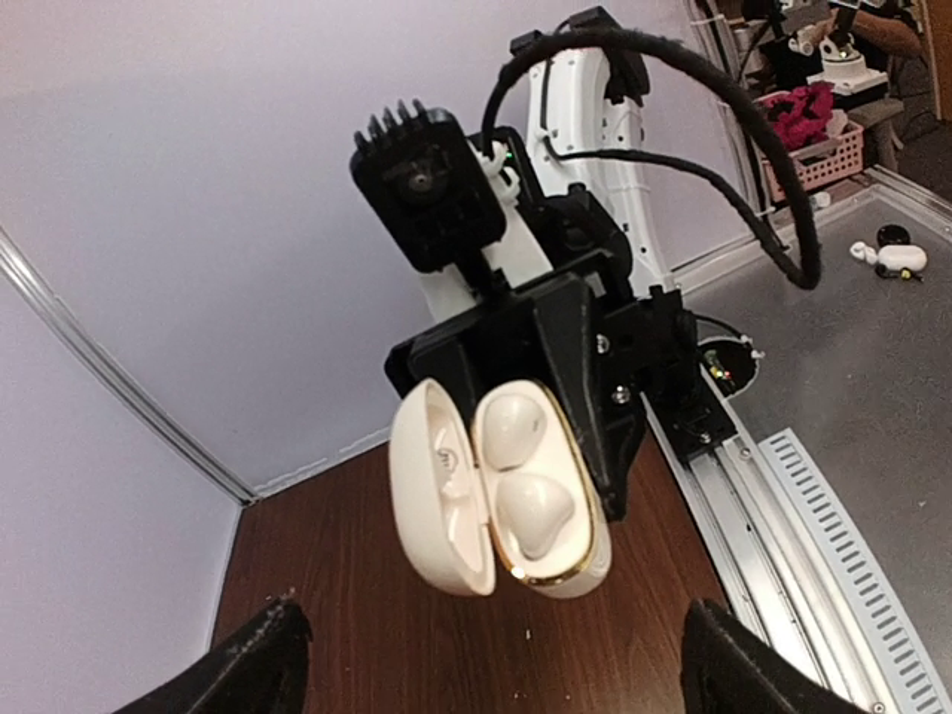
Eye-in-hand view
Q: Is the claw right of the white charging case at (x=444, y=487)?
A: yes
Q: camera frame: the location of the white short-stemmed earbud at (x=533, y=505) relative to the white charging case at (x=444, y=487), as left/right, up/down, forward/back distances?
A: right: 18 mm, down: 3 mm, back: 3 mm
